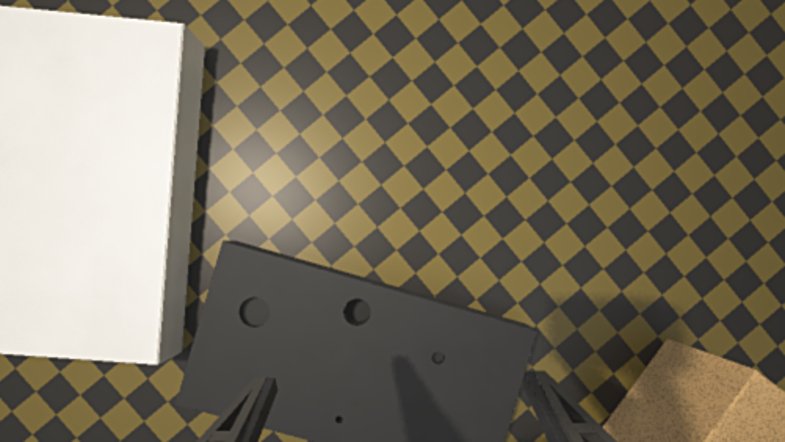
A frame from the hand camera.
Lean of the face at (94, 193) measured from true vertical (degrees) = 90
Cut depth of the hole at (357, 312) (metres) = 0.01
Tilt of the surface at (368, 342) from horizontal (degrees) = 0
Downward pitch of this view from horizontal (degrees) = 86
